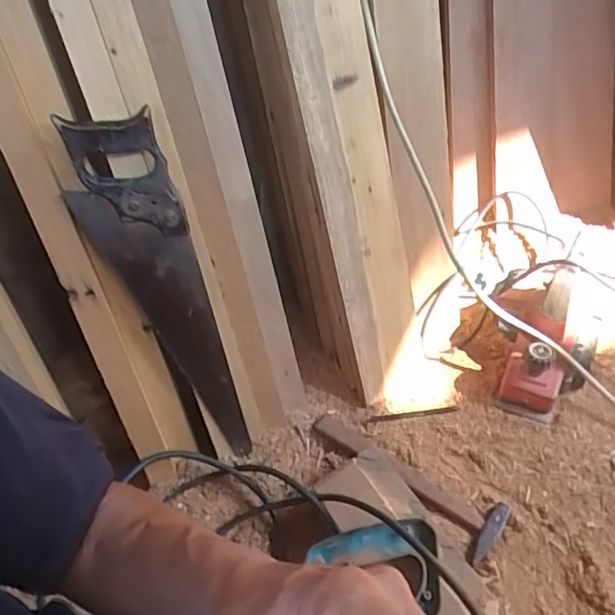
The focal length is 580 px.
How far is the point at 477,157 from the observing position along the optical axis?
3.592ft

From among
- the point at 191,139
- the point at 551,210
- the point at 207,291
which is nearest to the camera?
the point at 191,139

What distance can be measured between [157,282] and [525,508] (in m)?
0.549

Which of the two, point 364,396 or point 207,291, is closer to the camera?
point 207,291

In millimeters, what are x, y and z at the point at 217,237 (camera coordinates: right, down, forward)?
(-104, -81, 670)

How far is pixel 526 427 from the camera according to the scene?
83.3 cm

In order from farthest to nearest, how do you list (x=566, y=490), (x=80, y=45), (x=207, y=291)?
(x=566, y=490) > (x=207, y=291) > (x=80, y=45)

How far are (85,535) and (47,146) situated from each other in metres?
0.374

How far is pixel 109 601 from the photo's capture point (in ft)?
1.250

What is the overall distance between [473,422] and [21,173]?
0.663 m

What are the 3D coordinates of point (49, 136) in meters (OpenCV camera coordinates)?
(-0.252, -0.167, 0.567)

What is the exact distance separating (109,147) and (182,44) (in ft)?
0.409

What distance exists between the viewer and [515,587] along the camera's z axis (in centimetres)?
69.8

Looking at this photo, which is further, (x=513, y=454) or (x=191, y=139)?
(x=513, y=454)

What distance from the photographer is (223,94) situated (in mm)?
599

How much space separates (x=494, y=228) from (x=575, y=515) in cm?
53.7

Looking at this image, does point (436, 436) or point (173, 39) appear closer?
point (173, 39)

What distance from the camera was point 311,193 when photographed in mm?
743

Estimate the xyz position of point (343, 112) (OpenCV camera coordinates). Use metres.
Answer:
(0.043, -0.237, 0.704)

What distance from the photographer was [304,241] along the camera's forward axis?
827 millimetres

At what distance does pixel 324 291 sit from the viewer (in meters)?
0.829

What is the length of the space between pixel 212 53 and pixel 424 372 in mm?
546

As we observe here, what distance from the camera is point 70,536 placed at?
1.299ft
